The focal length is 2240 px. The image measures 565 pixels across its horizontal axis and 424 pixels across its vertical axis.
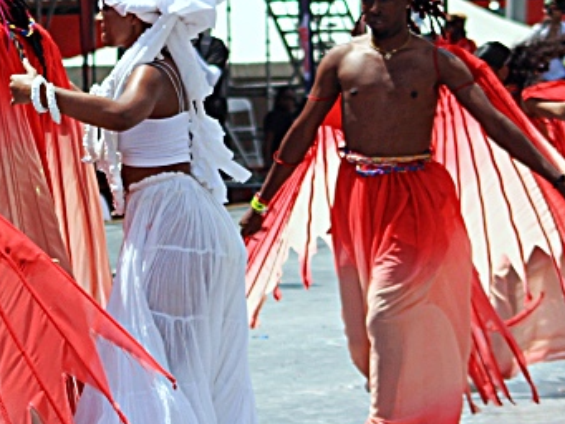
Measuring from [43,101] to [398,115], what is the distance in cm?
208

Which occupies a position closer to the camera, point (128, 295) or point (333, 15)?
point (128, 295)

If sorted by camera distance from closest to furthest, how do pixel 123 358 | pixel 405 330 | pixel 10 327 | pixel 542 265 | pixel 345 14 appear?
pixel 10 327
pixel 123 358
pixel 405 330
pixel 542 265
pixel 345 14

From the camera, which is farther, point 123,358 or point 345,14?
point 345,14

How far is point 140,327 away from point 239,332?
36 centimetres

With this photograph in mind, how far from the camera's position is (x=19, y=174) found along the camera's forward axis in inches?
275

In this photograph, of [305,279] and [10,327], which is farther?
[305,279]

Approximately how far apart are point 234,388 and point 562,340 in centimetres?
380

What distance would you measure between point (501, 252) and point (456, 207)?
47.1 inches

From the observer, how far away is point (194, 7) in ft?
21.8

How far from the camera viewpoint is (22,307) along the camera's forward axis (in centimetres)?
534

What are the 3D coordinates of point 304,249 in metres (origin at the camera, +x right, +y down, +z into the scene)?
(0.09, 0.15, 9.11)

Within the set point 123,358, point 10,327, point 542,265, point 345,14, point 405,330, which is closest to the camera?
point 10,327

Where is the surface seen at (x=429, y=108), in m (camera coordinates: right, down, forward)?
(0.53, -0.38, 8.17)

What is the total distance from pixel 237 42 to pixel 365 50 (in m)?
22.5

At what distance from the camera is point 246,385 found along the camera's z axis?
6836mm

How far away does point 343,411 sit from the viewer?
33.1ft

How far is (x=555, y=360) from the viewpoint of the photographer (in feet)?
34.5

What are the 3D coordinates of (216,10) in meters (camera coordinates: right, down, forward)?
(-0.20, -0.62, 6.87)

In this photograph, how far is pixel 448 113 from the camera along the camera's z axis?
9.40m

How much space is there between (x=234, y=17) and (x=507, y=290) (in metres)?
20.9

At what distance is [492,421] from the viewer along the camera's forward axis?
32.3 ft

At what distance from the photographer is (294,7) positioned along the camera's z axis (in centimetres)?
2995
